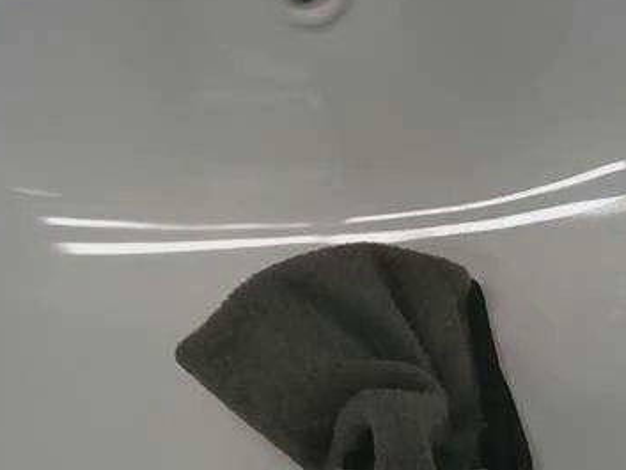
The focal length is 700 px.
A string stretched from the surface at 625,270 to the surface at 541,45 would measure 7.6 centimeters.
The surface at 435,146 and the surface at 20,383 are 18.4 centimeters apart.
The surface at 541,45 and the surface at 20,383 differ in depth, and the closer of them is the surface at 541,45.
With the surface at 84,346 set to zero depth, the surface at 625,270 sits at -6.3 centimeters.
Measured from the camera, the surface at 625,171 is 21.9 centimeters away.
